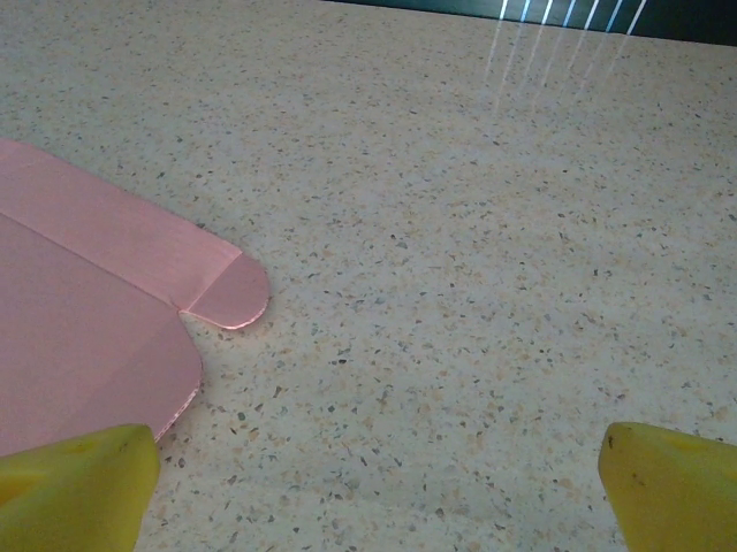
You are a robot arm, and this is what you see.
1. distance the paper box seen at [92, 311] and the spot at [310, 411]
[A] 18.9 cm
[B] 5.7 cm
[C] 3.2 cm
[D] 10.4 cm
D
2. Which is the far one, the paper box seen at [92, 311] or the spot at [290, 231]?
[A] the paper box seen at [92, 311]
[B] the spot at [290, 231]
B
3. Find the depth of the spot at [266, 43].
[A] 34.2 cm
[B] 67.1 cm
A
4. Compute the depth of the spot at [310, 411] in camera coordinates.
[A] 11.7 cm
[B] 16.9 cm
B
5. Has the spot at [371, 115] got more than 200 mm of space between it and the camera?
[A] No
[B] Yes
B
